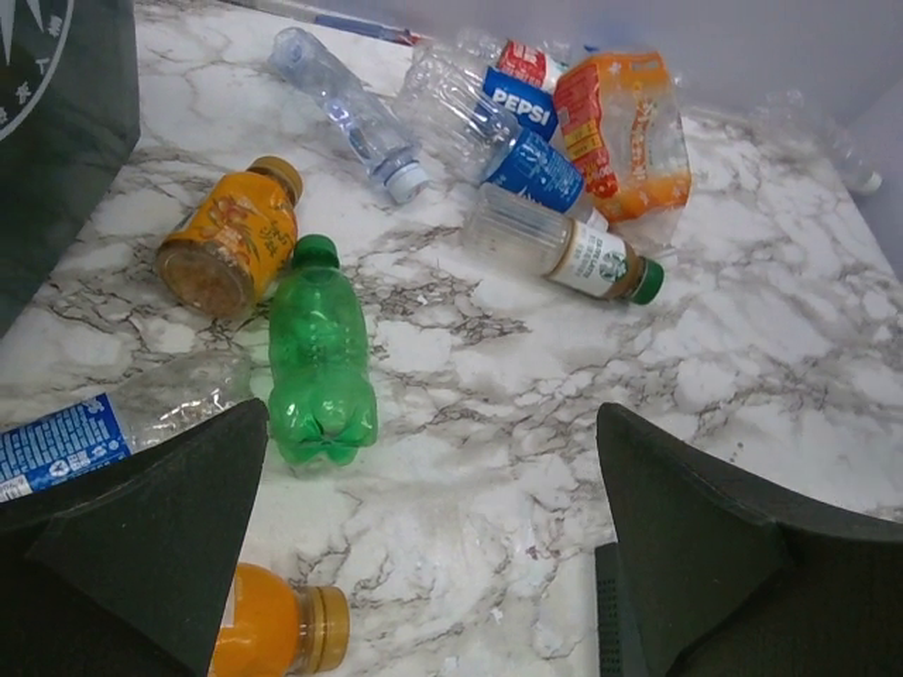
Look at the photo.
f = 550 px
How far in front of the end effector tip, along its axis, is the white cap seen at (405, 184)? About 29.2 centimetres.
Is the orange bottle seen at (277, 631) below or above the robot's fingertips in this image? Below.
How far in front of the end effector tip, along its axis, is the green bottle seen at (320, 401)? About 8.2 centimetres.
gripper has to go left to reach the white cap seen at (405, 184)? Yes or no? Yes.
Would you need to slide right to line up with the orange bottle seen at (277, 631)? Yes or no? No.
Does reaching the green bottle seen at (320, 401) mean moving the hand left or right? Left.
